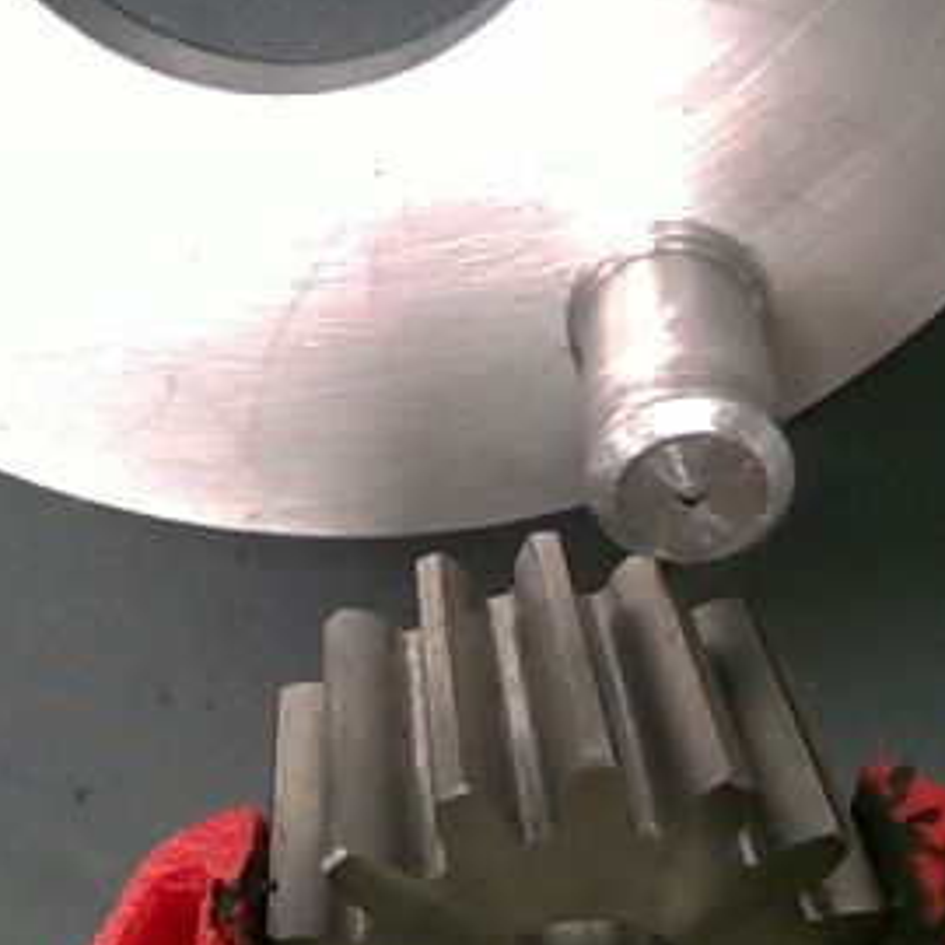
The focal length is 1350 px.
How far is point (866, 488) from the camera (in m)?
0.129
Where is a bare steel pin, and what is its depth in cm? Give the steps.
Location: (687, 393)
Edges: (587, 405), (775, 387)
Size in the image = √((775 - 587)² + (405 - 387)²) = 189 px
Physical size ≈ 1.4 cm
Distance = focal length × physical size / size in the image = 1350 × 1.4 / 189 = 10.0 cm
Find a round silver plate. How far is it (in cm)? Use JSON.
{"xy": [365, 334], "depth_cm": 11.6}
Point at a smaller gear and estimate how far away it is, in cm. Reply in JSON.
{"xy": [565, 911], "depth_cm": 8.4}
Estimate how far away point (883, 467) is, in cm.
12.7
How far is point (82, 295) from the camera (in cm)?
11.5
